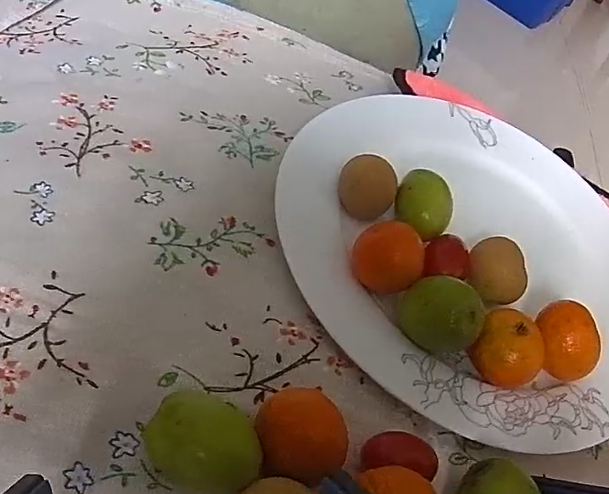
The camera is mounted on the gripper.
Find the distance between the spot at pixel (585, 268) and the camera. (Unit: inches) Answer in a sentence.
From the viewpoint of this photo, the spot at pixel (585, 268) is 12.6 in away.
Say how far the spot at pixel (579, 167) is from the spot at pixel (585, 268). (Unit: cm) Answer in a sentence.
Taking depth into account, the spot at pixel (579, 167) and the spot at pixel (585, 268) are 100.0 cm apart.
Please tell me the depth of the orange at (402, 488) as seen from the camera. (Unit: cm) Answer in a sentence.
The z-distance from the camera to the orange at (402, 488) is 18.0 cm.
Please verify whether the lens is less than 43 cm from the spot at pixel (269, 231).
yes
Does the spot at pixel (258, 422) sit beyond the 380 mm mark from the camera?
no
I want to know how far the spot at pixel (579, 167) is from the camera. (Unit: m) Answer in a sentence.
From the viewpoint of this photo, the spot at pixel (579, 167) is 1.212 m away.
